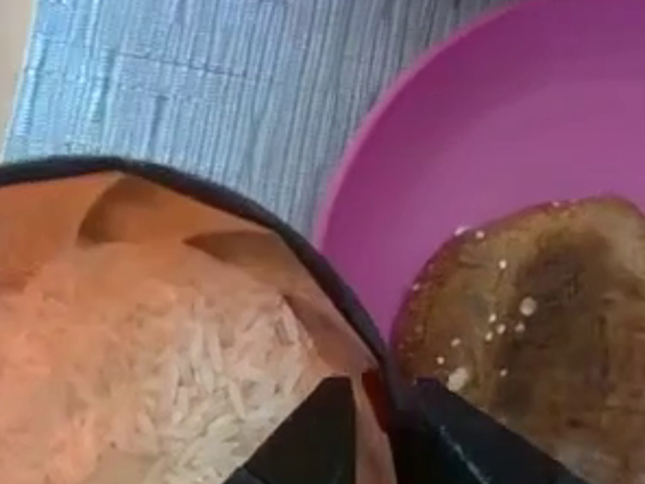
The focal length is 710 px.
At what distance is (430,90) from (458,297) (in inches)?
2.25

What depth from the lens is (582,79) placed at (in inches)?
8.46

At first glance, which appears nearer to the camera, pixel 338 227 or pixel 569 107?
pixel 338 227

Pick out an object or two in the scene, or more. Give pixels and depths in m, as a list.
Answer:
- toast (572,345): 0.192 m

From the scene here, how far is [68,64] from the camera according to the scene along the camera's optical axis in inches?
8.33

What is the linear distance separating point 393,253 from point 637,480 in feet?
0.30

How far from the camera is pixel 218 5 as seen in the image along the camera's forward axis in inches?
8.58

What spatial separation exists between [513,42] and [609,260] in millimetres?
67

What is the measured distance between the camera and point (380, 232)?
0.20 meters

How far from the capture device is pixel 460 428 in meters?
0.08

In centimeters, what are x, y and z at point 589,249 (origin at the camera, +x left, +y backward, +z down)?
(-7.3, -19.5, 0.2)

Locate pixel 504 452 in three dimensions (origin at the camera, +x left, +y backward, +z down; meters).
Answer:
(-0.020, -0.078, 0.023)

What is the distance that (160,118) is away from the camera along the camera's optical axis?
212mm

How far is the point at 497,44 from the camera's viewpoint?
0.20m

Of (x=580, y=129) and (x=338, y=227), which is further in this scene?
(x=580, y=129)

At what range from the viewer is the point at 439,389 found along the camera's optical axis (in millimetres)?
100
